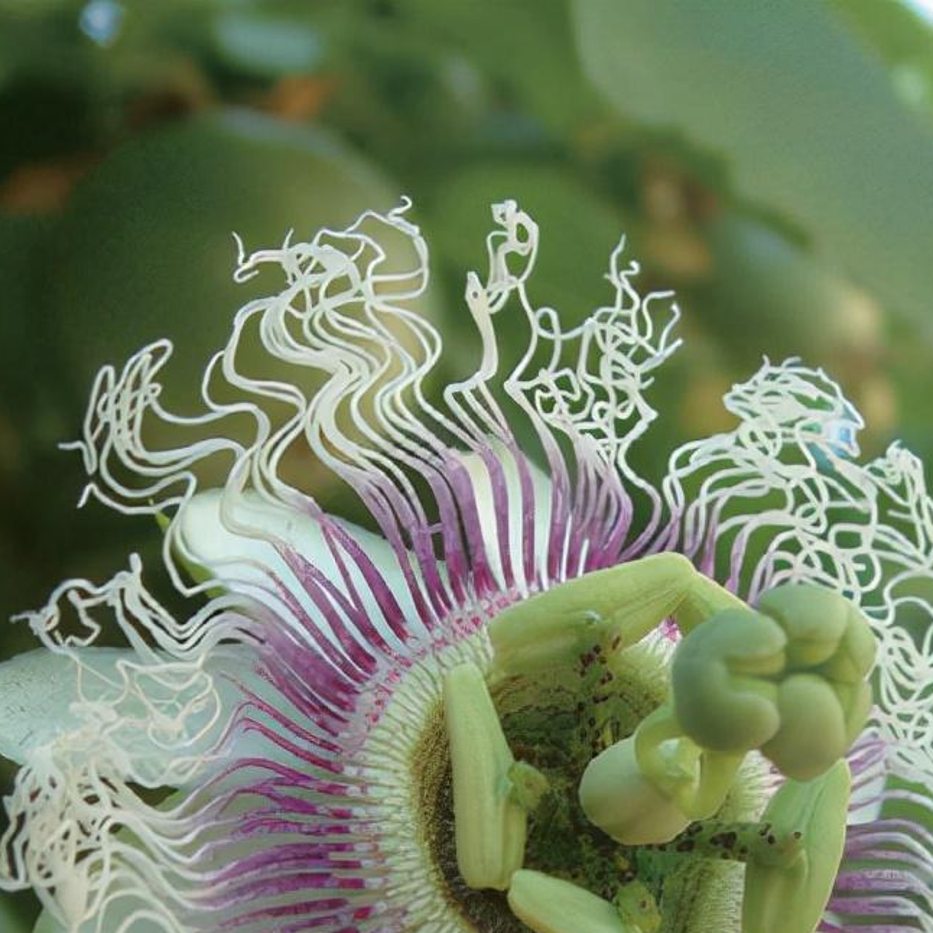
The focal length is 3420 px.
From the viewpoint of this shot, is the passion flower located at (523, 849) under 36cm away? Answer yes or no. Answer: Yes
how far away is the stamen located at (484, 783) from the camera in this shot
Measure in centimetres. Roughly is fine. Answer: Its depth is about 20cm.
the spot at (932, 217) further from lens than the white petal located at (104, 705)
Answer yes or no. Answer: Yes
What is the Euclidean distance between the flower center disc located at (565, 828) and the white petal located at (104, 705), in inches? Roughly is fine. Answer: ~1in
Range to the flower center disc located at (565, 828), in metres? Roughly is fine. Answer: Looks like 0.20m.
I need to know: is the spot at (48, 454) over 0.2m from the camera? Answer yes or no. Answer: Yes
